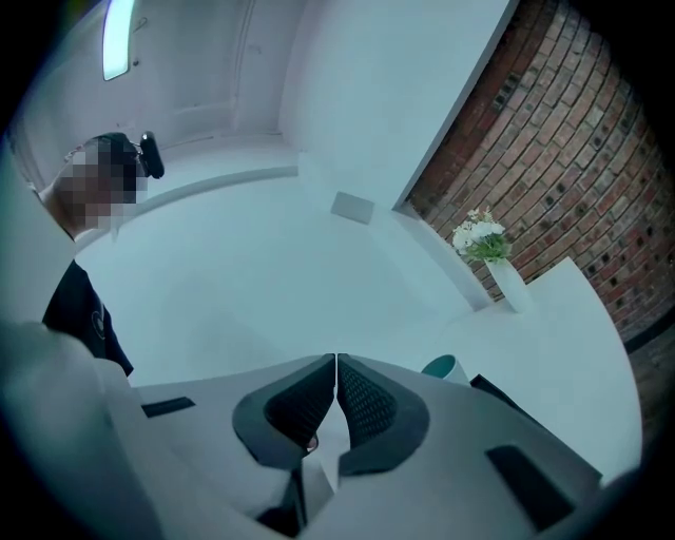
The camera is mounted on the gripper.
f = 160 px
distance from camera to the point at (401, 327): 61cm
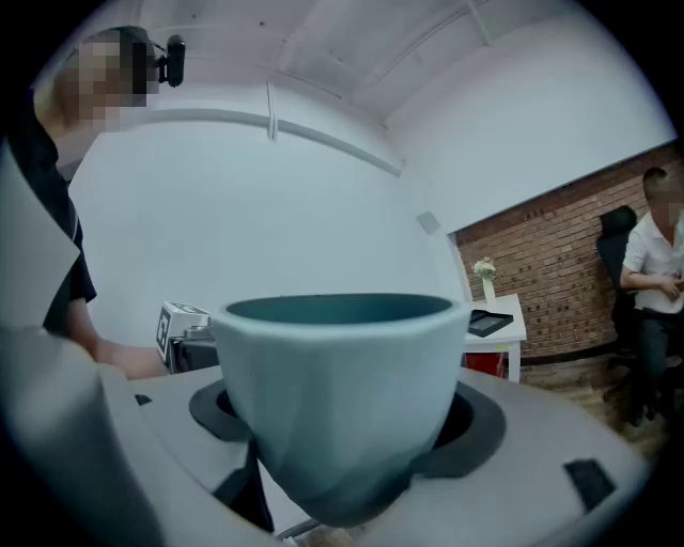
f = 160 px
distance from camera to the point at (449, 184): 119cm
